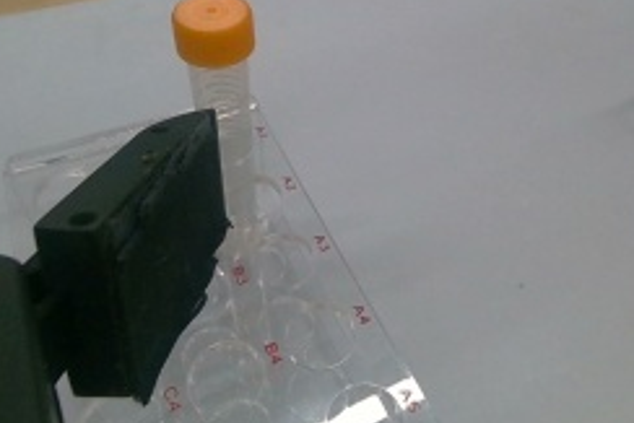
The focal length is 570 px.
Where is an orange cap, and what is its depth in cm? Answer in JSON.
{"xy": [214, 19], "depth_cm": 14.5}
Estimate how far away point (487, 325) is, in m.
0.223
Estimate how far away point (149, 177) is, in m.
0.074
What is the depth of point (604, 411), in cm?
20.4
